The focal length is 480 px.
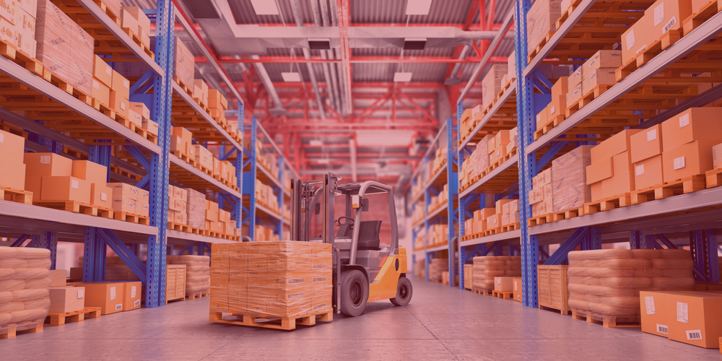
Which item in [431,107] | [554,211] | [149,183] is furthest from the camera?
[431,107]

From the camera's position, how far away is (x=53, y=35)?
16.6ft

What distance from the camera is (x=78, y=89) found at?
5516 millimetres

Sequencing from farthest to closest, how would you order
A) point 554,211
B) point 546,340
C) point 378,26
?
1. point 378,26
2. point 554,211
3. point 546,340

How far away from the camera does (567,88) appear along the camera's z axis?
638cm

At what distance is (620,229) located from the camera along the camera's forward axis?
6.89 m

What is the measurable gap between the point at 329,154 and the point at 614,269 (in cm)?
2494

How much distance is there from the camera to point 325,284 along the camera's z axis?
5539 mm

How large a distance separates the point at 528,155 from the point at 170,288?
248 inches

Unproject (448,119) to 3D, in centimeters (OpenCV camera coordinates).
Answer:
(257, -179, 1399)

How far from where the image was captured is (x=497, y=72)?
9.27 metres

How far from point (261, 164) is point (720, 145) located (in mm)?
13175

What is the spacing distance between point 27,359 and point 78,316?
7.87ft

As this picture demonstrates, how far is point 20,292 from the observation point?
14.7 feet

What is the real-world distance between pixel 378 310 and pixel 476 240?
446 cm

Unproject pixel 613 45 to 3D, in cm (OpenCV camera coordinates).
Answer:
(374, -199, 707)

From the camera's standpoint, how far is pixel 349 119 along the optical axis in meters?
20.2

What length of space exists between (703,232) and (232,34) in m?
10.3

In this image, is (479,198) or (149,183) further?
(479,198)

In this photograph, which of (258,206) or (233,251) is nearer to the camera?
(233,251)

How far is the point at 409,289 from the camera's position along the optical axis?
8.04 meters

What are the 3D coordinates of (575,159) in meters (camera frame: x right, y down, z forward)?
(2.65, -0.26, 5.88)

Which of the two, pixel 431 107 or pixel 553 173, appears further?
pixel 431 107
